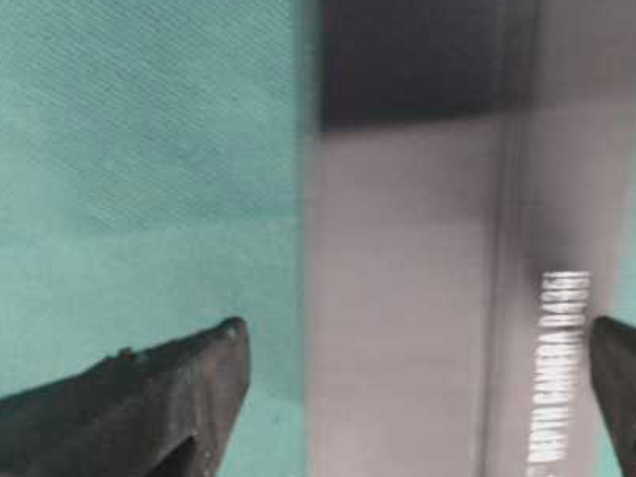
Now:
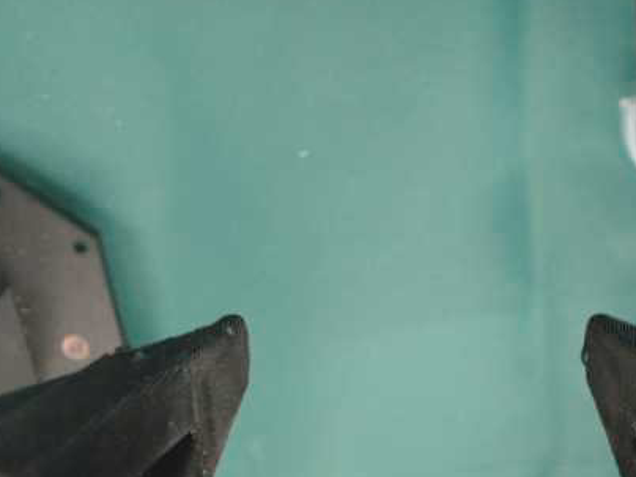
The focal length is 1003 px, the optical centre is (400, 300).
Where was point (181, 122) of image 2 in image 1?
out of view
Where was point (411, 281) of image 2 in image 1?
out of view
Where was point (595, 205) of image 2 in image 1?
out of view
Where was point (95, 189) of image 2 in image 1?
out of view
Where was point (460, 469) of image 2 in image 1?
out of view
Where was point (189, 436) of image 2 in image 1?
on the gripper
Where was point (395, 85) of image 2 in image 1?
out of view
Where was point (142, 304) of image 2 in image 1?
out of view
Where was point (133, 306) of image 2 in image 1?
out of view
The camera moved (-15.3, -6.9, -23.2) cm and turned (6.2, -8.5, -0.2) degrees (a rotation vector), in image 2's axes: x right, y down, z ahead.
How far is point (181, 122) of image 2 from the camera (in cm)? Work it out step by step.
In image 1: out of view, so can't triangulate
Depth ≈ 40.1 cm
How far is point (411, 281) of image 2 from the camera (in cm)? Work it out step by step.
In image 1: out of view, so can't triangulate
Depth ≈ 43.1 cm
